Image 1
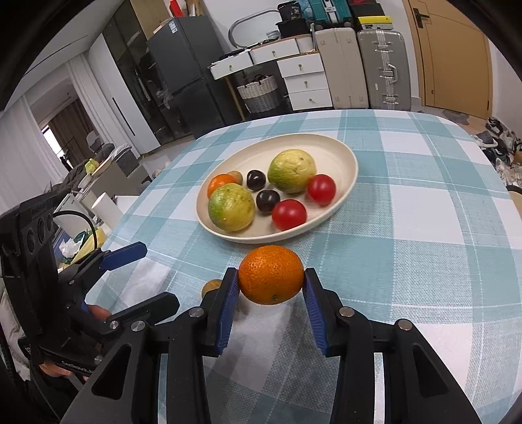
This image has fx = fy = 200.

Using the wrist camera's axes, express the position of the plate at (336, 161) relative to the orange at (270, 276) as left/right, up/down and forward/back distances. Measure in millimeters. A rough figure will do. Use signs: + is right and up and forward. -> 82, 109, 128
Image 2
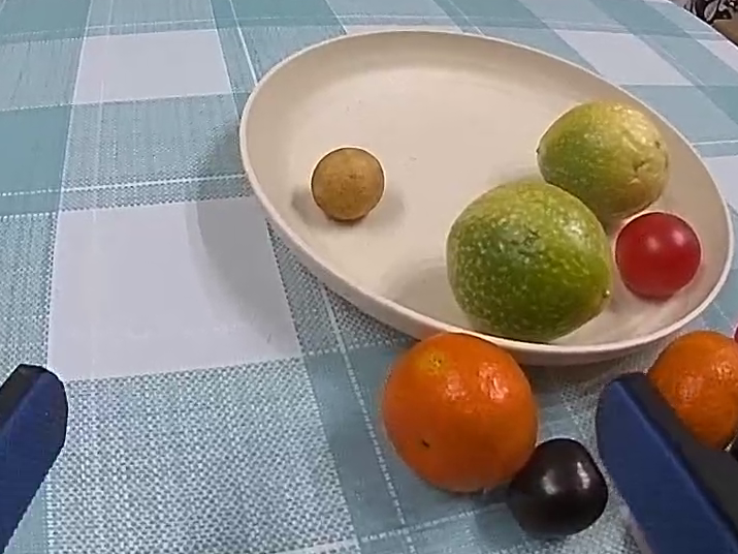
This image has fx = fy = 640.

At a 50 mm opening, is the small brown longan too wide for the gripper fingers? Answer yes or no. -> No
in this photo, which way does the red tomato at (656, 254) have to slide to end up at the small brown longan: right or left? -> left
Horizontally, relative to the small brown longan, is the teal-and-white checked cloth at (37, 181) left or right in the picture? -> left
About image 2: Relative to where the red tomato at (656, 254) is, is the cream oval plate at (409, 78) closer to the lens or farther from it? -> farther
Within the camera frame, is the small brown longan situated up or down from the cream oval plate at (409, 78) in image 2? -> down
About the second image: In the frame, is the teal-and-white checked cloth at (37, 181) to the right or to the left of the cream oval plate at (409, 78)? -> left
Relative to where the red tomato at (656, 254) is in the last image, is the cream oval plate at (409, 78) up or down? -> up
